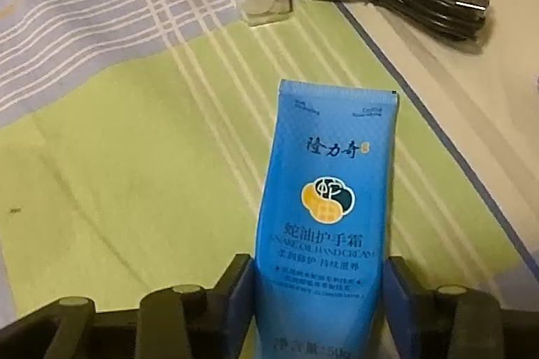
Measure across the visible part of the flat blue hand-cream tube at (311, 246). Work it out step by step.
True span ≈ 4.0 cm
Endpoints: (255, 241), (383, 253)
Apparent span = √((383 − 255)² + (253 − 241)²) = 129 px
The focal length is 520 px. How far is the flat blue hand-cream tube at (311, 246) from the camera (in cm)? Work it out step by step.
Depth = focal length × true span / apparent span = 520 × 4.0 / 129 = 16.1 cm
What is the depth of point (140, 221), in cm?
18.0
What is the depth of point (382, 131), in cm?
18.7
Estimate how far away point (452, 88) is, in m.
0.20
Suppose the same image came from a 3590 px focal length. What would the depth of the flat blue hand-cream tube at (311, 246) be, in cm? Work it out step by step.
Depth = focal length × true span / apparent span = 3590 × 4.0 / 129 = 111.3 cm
